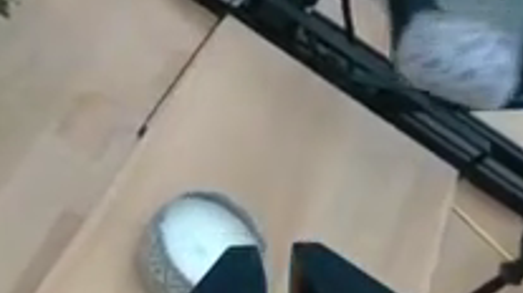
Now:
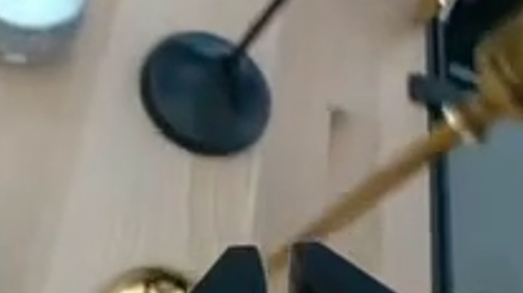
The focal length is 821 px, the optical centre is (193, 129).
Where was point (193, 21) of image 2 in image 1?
out of view
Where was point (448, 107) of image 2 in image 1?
out of view
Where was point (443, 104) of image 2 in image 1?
out of view
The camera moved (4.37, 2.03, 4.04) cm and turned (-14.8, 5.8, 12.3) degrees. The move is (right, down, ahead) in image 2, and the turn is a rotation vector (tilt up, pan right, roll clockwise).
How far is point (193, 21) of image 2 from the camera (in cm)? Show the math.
Same point in image 1: out of view, so can't triangulate
Estimated depth ≈ 43.3 cm
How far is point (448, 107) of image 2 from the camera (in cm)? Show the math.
Same point in image 1: out of view, so can't triangulate
Estimated depth ≈ 69.3 cm
